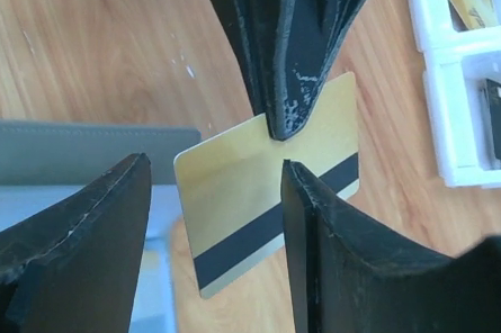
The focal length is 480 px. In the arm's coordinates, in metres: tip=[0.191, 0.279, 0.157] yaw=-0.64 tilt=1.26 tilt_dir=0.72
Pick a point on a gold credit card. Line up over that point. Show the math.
Gold credit card: pixel (229, 169)
Spot straight below the gripper: (213, 169)
Error right in the image ≈ 0.006 m
Error up in the image ≈ 0.001 m
Image right, in the arm's axes = (cos(yaw), sin(yaw)) = (cos(-0.64), sin(-0.64)) = (0.802, -0.597)
Image up, in the arm's axes = (-sin(yaw), cos(yaw)) = (0.597, 0.802)
Move = error right × image right + error up × image up = 0.006 × (0.802, -0.597) + 0.001 × (0.597, 0.802) = (0.005, -0.003) m
New position = tip + move = (0.191, 0.279) + (0.005, -0.003) = (0.196, 0.276) m
Length of the move = √(0.005² + (-0.003)²) = 0.006 m
Lined up before moving (within 0.02 m)? 0.006 < 0.02, so yes
